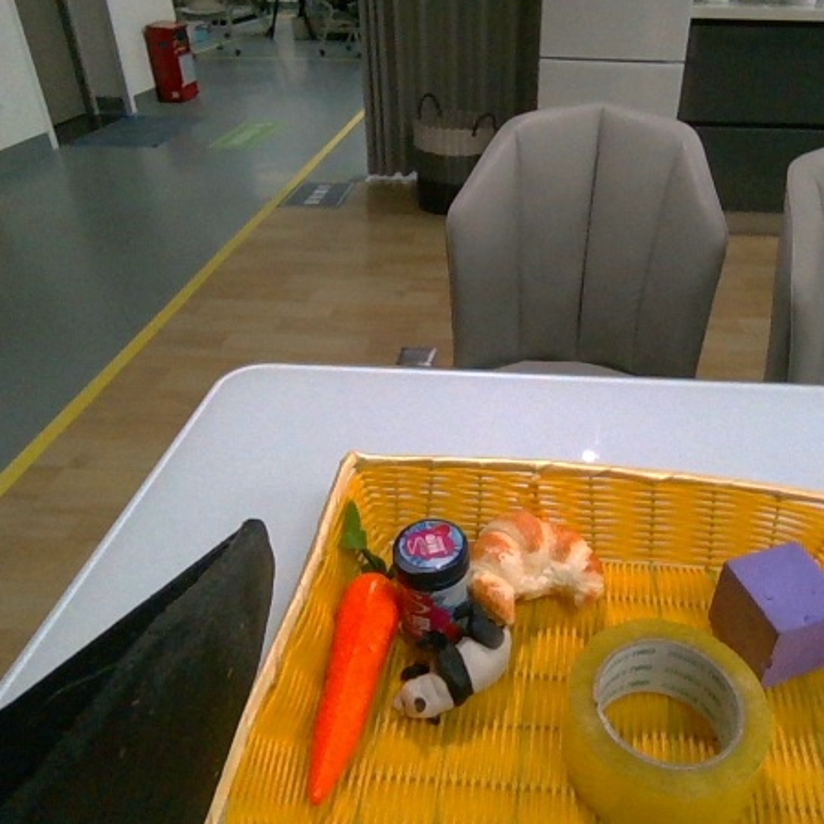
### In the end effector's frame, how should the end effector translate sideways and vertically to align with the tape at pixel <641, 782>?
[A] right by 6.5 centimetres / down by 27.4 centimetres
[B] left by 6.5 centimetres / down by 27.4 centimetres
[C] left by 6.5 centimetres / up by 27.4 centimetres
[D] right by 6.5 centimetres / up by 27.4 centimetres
A

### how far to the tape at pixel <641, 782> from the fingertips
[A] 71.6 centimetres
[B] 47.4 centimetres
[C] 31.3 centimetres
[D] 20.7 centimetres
C

